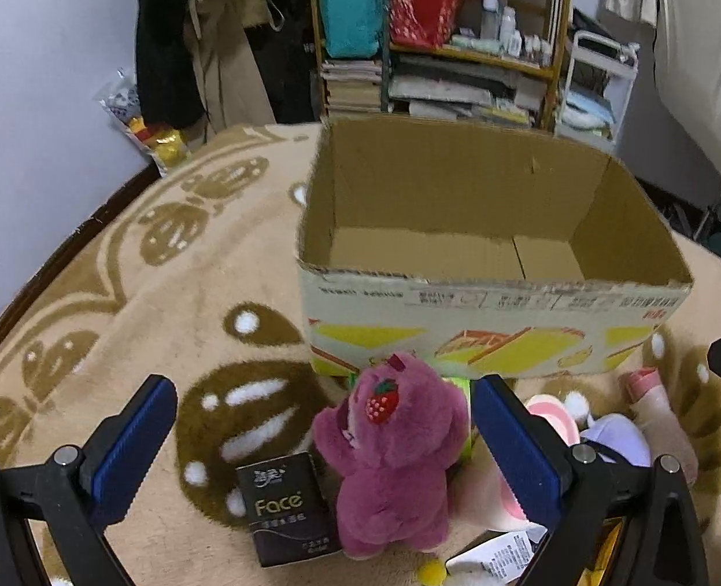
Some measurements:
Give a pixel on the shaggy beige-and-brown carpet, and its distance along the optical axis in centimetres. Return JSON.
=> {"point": [144, 314], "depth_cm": 25.5}
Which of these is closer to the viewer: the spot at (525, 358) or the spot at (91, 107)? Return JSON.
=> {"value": "spot at (525, 358)"}
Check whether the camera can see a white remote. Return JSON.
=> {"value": false}
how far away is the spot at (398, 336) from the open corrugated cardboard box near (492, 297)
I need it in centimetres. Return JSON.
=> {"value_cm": 5.4}
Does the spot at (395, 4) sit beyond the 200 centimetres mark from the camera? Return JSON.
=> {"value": false}
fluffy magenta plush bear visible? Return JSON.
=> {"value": true}
